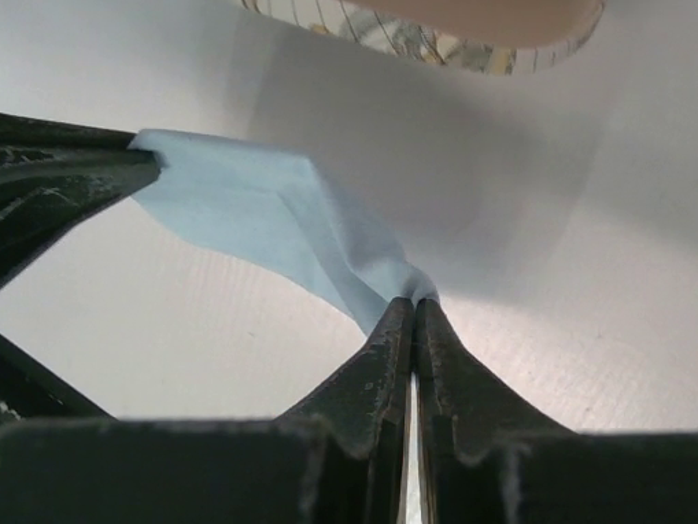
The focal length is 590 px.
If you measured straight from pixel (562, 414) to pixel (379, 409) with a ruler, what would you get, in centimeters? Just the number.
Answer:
14.8
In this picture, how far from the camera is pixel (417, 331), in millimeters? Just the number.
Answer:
119
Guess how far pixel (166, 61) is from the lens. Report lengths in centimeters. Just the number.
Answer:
26.1
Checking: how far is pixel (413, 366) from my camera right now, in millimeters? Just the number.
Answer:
106
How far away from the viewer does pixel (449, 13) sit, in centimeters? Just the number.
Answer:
16.6
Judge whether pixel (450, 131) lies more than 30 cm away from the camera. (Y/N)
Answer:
N
